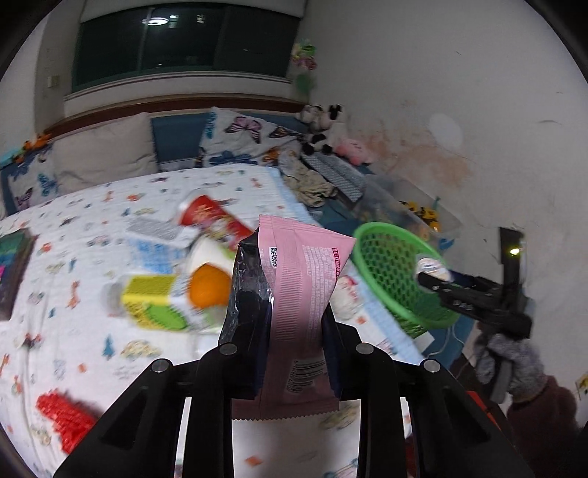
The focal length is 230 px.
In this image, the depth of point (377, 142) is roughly 113.9 cm.
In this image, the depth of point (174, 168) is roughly 108.9 cm.
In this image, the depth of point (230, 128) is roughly 105.5 cm.
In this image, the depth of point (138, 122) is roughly 80.0 cm.
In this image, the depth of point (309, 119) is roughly 129.5 cm.
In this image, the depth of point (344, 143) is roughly 119.8 cm.
